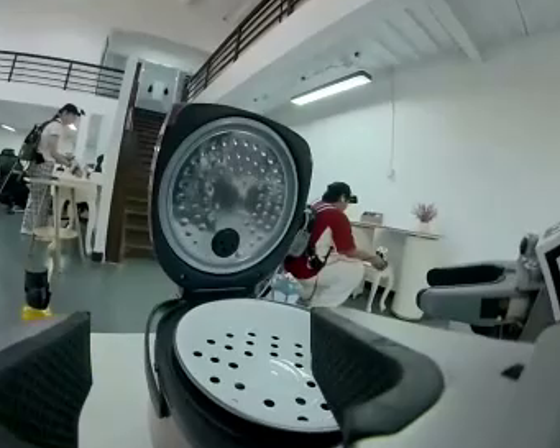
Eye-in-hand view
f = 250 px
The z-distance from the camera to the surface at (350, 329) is 3.0 in.
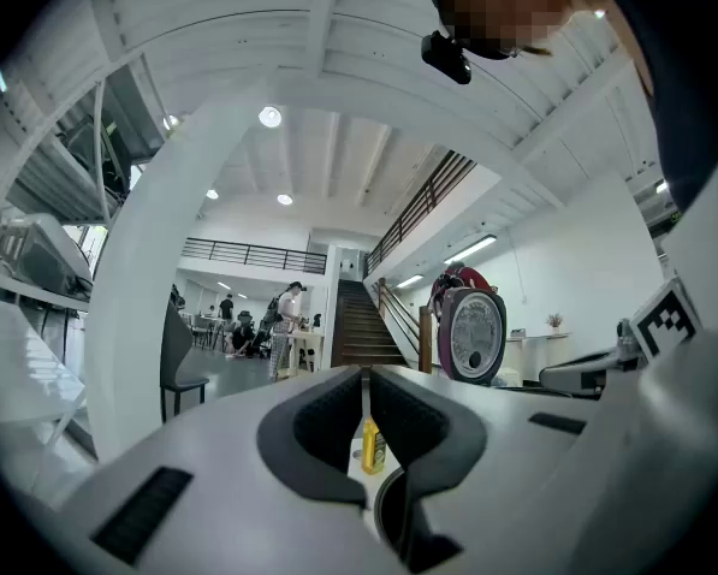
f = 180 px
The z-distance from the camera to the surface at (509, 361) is 73.9 in.
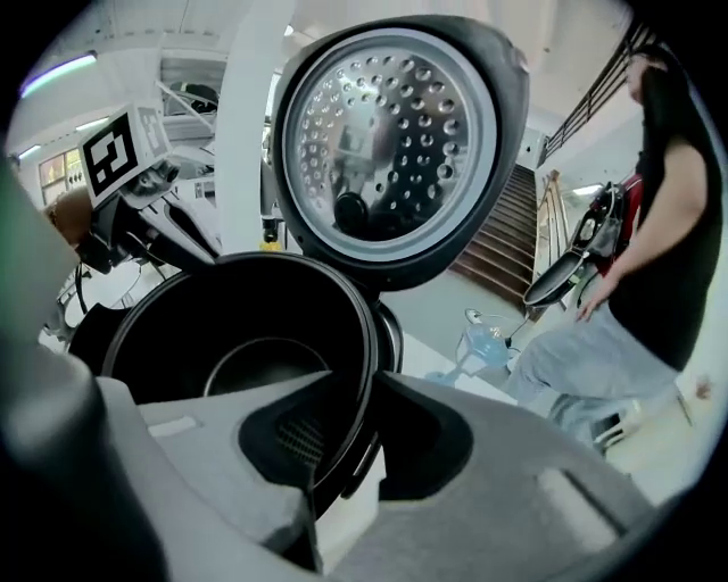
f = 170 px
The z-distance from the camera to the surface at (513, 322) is 56.4 in.
